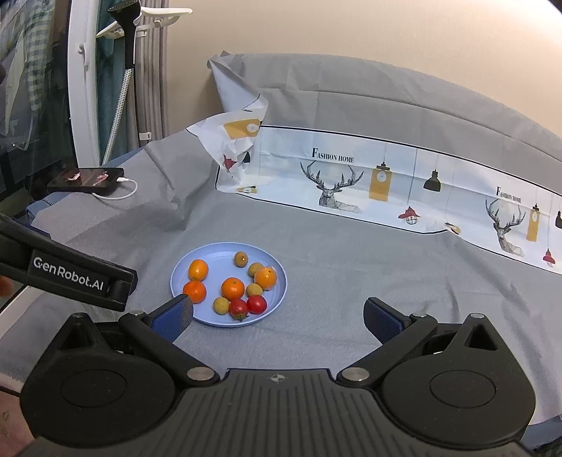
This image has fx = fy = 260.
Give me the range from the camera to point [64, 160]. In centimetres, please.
Around 141 centimetres.
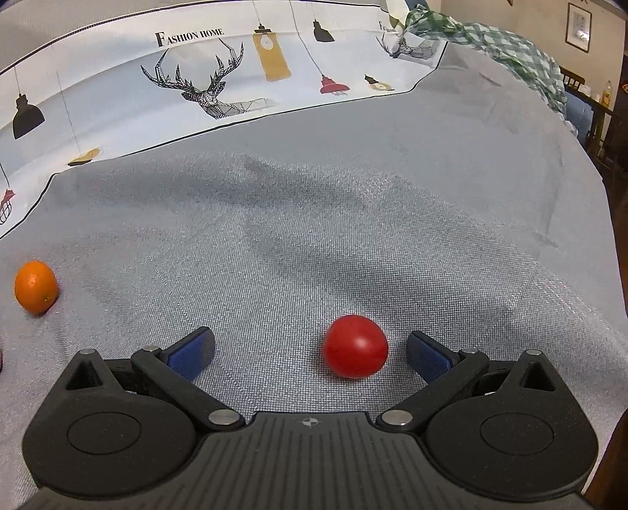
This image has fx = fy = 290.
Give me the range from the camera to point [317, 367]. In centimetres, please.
Around 12 centimetres.
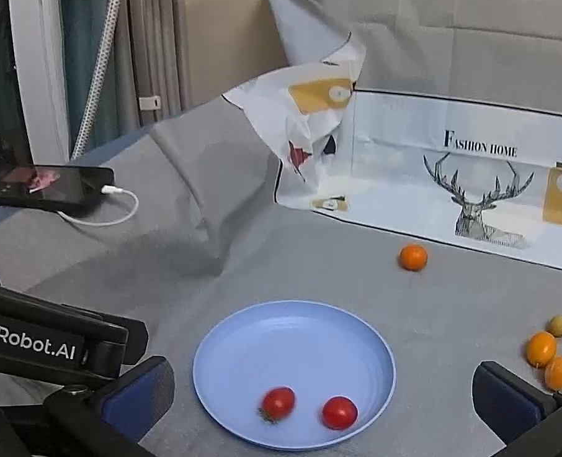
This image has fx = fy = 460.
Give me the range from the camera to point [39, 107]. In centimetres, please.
Around 107 centimetres.
